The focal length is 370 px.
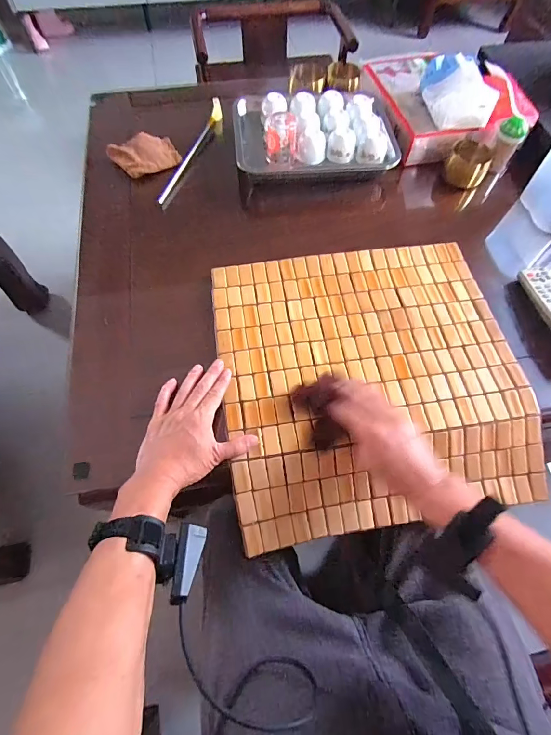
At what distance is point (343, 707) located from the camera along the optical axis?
37.5 cm

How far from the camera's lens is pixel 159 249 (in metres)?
0.64

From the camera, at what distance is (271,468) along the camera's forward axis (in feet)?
1.52

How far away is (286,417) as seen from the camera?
48.7cm

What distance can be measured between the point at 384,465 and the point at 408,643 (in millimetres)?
218

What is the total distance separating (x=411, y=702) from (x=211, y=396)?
391 mm

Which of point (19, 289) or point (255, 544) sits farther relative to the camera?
point (19, 289)

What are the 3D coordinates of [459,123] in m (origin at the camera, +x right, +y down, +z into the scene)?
(0.332, -0.441, 0.663)

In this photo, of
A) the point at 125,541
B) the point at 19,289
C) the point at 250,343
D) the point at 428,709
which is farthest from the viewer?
the point at 19,289

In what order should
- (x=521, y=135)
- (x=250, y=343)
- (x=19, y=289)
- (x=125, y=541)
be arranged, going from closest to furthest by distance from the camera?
(x=125, y=541) → (x=250, y=343) → (x=521, y=135) → (x=19, y=289)

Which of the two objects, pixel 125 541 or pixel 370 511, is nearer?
pixel 125 541

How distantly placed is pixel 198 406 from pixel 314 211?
0.51 metres

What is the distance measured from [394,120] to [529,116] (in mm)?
256

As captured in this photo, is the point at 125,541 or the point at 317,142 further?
the point at 317,142

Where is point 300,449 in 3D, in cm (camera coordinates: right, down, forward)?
(3.2, 10.4, 46.7)

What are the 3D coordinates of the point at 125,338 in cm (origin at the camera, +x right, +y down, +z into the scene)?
(-22.3, -4.3, 54.7)

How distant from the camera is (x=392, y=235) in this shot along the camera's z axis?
2.536 feet

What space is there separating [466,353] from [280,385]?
0.27m

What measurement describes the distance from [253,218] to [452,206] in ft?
1.33

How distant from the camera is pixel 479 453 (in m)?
0.49

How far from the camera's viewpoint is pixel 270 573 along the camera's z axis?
485 mm

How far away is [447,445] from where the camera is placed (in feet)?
1.58

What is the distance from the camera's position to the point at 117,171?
695mm
